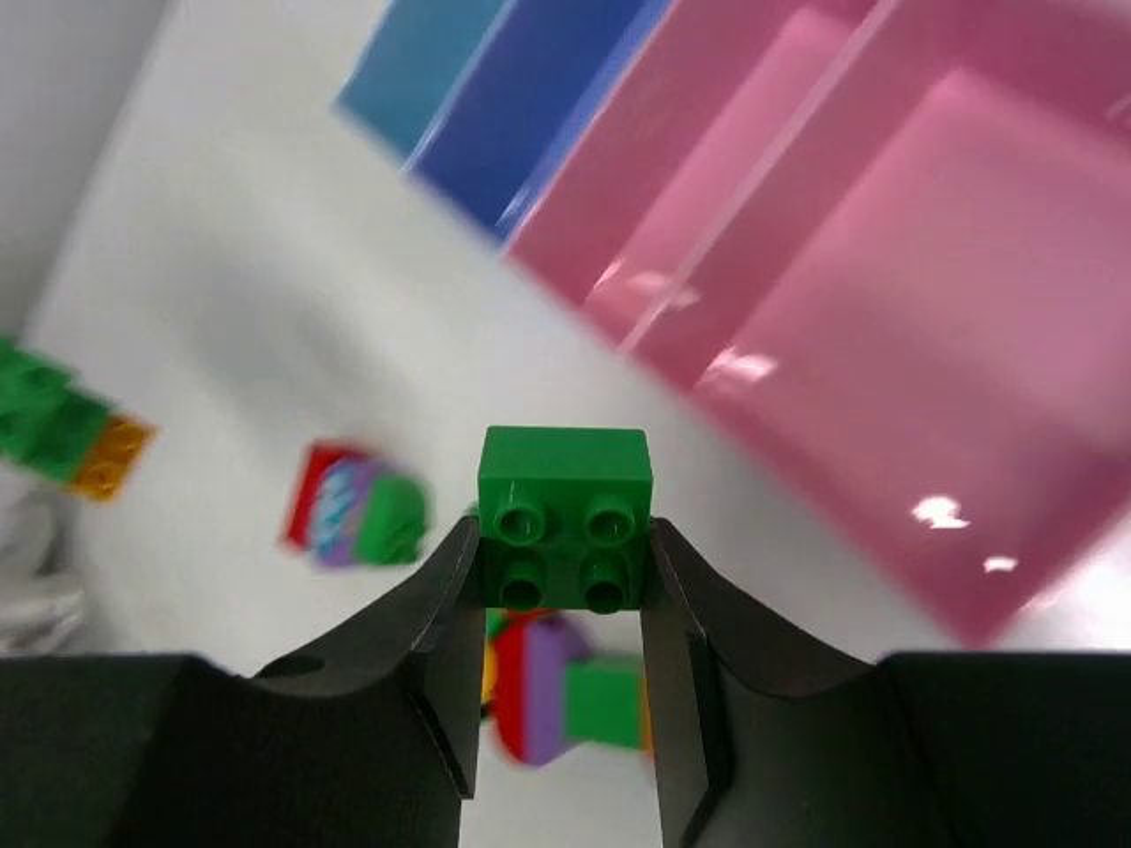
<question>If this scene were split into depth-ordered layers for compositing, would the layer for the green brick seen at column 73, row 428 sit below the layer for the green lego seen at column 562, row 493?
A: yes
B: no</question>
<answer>A</answer>
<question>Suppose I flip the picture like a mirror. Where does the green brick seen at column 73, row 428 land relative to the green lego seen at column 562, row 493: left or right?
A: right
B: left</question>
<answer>A</answer>
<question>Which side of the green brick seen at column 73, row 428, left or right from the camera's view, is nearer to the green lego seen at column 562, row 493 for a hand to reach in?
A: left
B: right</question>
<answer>B</answer>
